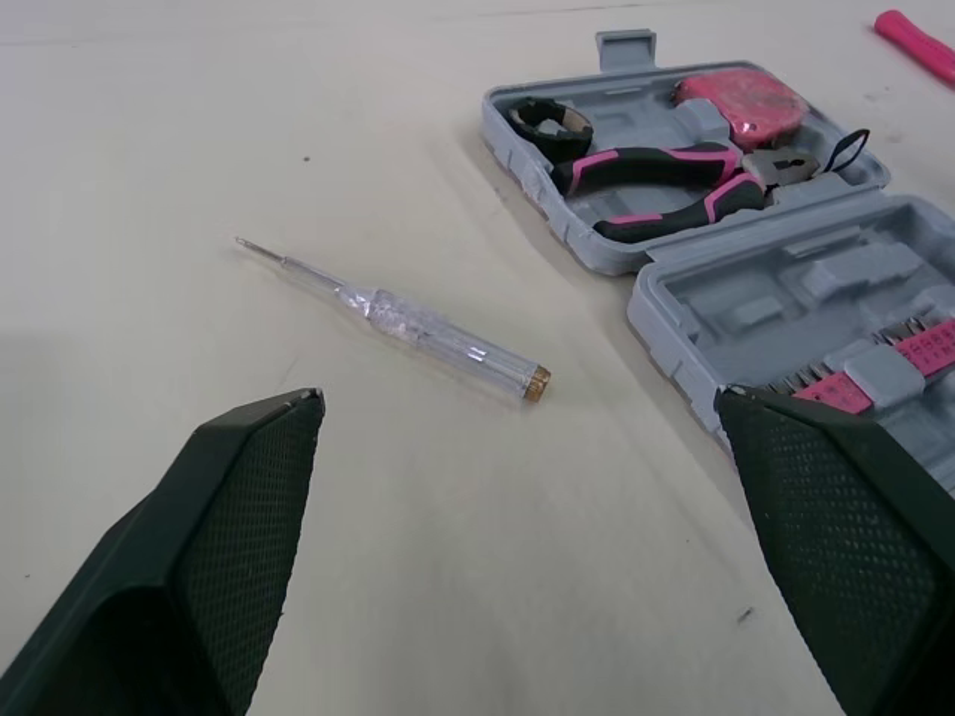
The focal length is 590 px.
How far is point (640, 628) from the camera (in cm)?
16.8
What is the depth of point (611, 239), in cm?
24.3
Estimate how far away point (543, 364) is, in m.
0.217
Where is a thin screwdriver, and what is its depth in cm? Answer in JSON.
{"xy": [393, 313], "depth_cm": 21.7}
